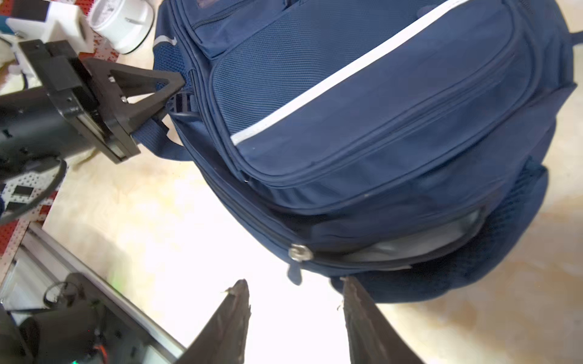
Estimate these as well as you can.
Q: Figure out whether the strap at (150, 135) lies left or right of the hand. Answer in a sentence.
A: From the hand's current position, the strap at (150, 135) is to the left.
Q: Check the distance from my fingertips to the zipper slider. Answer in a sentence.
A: The separation between the fingertips and the zipper slider measures 3.4 centimetres.
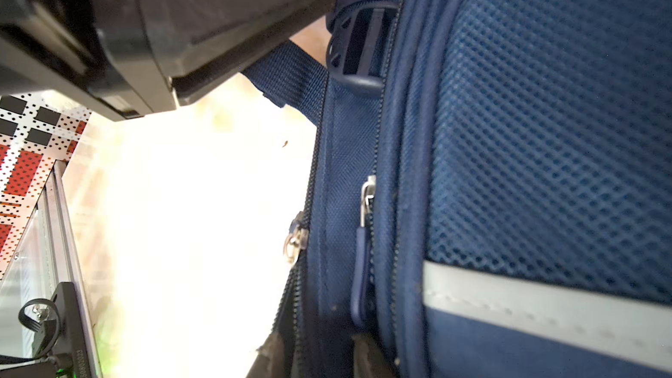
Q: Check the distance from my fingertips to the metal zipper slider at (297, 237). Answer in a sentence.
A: The separation between the fingertips and the metal zipper slider at (297, 237) measures 3.9 centimetres.
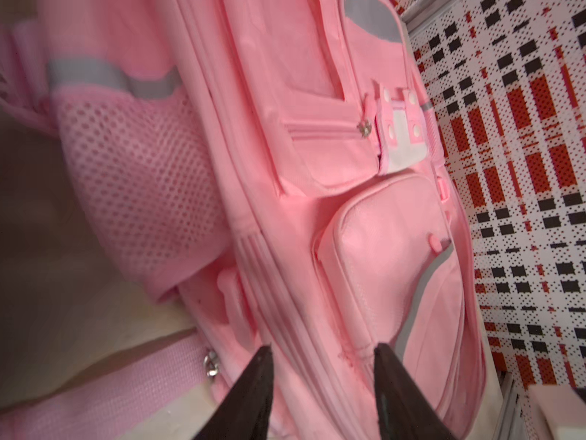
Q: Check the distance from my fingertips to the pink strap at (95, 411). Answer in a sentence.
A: The separation between the fingertips and the pink strap at (95, 411) measures 10.7 centimetres.
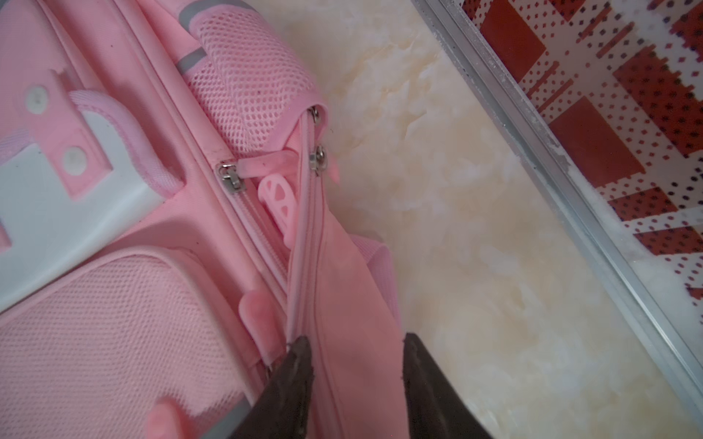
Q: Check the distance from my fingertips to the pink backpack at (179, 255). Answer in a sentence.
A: The separation between the fingertips and the pink backpack measures 8.6 centimetres.
